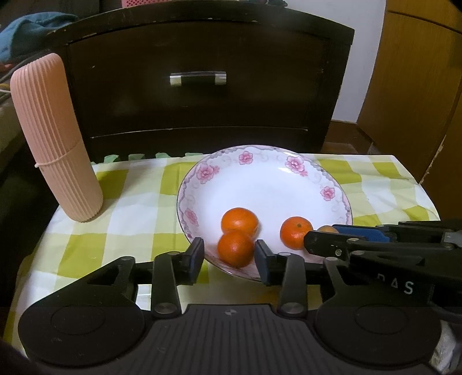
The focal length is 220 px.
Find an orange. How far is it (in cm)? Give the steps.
Pixel: (296, 227)
Edges: (287, 246), (302, 217)
Size in the image = √((302 − 287)² + (246 − 217)²) = 33 px
True size ≈ 3.1 cm
Depth = focal length × true size / size in the image = 220 × 3.1 / 33 = 20.7 cm
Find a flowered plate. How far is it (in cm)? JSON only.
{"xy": [276, 183], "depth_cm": 26.5}
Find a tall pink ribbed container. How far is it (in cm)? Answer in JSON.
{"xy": [69, 177], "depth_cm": 17.3}
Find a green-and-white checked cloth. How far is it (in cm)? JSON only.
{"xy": [137, 223], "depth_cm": 22.3}
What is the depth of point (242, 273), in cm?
16.2
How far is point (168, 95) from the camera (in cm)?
32.8
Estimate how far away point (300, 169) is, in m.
0.265
